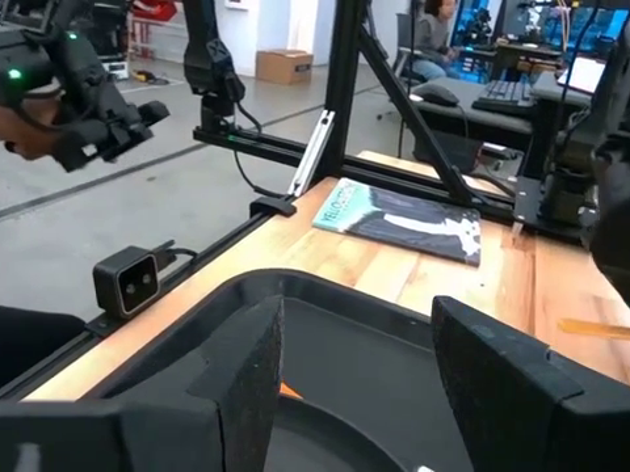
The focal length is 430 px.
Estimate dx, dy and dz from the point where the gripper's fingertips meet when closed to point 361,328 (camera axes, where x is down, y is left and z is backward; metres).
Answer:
(0.066, -0.030, -0.282)

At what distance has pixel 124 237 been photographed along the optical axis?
78.51 inches

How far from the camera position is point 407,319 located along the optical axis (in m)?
0.382

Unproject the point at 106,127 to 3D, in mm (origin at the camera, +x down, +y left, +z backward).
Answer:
(-109, 209, -429)

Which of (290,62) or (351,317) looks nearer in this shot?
(351,317)

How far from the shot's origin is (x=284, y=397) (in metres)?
0.297

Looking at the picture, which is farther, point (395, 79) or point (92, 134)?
point (395, 79)

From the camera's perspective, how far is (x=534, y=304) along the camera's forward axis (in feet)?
1.488

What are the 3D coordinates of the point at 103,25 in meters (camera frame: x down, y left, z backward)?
(-2.128, 2.139, -4.315)

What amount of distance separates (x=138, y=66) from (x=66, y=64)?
518.0cm

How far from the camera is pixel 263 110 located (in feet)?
13.206

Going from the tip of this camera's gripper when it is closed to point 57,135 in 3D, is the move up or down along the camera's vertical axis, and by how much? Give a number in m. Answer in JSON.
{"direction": "up", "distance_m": 0.115}

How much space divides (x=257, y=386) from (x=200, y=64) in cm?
74.8

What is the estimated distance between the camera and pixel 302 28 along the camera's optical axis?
5.244m

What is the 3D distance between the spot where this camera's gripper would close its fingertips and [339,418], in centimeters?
20.4

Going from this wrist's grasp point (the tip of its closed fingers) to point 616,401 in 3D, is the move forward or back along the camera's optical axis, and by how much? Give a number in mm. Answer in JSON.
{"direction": "back", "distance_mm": 52}

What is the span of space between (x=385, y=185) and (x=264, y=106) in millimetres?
3688

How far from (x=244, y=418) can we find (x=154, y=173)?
110.29 inches

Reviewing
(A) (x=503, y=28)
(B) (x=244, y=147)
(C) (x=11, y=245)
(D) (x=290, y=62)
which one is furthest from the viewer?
(D) (x=290, y=62)

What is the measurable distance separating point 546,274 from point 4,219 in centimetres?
231.2

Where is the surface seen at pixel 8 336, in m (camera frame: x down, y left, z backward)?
(0.108, 0.330, -0.459)

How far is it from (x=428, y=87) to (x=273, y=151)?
0.579 meters

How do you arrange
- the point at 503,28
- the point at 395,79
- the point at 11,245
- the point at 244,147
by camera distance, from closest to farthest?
the point at 395,79 < the point at 244,147 < the point at 11,245 < the point at 503,28

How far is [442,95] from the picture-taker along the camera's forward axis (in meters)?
1.085

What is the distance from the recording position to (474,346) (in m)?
0.082

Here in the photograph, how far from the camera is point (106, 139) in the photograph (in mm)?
430
